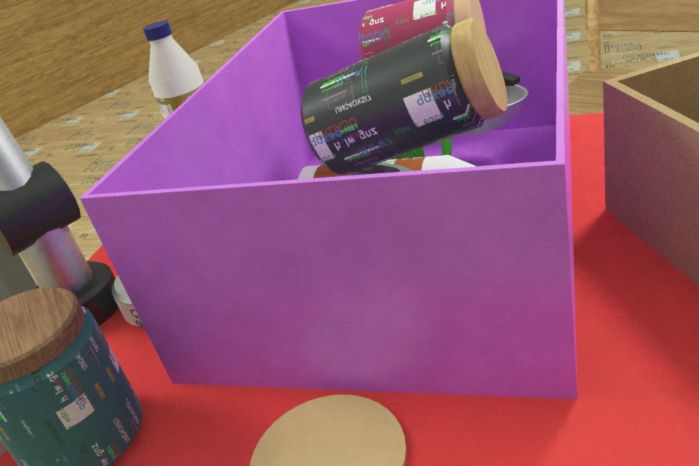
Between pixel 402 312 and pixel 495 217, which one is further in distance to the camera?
pixel 402 312

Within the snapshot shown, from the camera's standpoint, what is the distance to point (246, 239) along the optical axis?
16.46 inches

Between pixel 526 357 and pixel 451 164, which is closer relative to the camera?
pixel 526 357

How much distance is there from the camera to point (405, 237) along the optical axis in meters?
0.39

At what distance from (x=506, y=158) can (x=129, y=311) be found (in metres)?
0.40

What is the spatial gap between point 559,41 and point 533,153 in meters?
0.23

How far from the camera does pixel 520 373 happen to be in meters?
0.42

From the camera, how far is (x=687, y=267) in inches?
19.38

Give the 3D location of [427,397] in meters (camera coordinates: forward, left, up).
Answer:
(0.453, -0.053, -0.112)

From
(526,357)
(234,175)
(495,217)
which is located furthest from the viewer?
(234,175)

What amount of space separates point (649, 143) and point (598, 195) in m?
0.12

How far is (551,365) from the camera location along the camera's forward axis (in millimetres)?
415

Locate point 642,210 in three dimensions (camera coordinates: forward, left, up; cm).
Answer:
(53.0, -23.2, 1.8)

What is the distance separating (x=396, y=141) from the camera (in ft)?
1.57

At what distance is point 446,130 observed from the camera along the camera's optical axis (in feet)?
1.54

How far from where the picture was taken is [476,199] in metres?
0.36

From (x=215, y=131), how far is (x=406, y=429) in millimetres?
311

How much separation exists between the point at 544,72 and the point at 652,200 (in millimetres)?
248

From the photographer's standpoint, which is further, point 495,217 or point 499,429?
point 499,429

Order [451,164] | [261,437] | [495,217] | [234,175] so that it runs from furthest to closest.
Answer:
[234,175] → [451,164] → [261,437] → [495,217]

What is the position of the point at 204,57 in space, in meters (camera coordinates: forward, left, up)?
(4.347, 0.939, 1.143)

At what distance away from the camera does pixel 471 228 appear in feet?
1.22

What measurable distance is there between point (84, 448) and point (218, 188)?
7.82 inches
